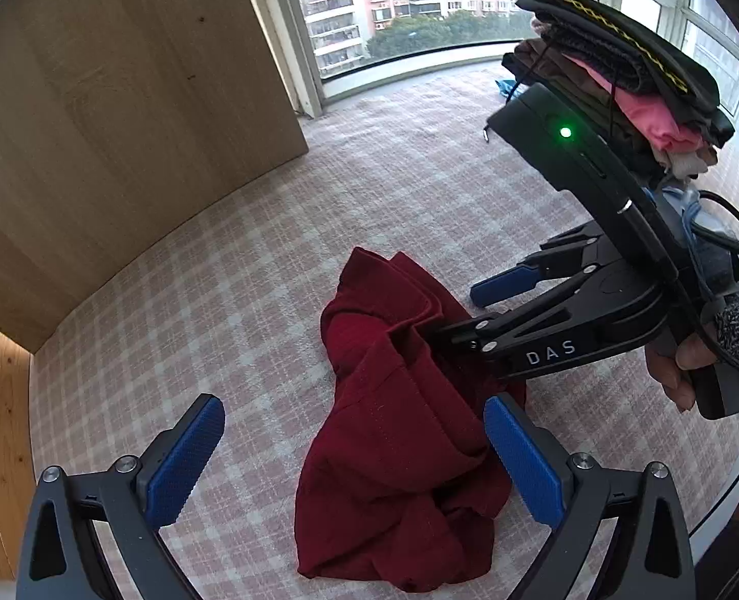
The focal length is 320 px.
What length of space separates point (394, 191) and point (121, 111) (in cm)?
29.7

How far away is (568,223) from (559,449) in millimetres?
265

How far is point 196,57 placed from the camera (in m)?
0.203

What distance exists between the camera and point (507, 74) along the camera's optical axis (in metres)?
0.407

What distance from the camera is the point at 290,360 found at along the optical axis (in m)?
0.233

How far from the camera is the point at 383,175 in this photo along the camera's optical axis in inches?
12.31

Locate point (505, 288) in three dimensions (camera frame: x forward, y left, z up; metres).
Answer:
(0.203, -0.094, 0.008)

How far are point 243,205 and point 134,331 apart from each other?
18.4cm

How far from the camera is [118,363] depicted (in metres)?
0.249

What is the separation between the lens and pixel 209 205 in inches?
13.04

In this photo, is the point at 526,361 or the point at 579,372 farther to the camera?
the point at 579,372

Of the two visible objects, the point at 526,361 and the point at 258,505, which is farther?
the point at 258,505

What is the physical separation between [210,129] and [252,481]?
0.336 meters

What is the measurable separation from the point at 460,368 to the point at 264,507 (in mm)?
170

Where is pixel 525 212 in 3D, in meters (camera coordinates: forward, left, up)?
(0.272, -0.153, 0.085)

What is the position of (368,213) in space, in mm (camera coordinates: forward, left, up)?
(290, 0, 82)

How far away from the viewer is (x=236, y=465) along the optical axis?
0.199m

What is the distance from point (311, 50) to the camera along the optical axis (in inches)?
12.73

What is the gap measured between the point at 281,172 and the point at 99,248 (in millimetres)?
247

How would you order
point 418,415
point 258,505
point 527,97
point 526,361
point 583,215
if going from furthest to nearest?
1. point 583,215
2. point 258,505
3. point 418,415
4. point 526,361
5. point 527,97

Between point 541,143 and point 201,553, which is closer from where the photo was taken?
point 541,143

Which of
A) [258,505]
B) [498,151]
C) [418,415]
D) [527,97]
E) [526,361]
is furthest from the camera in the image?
[498,151]

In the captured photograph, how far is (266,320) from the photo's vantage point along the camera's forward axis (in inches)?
9.90
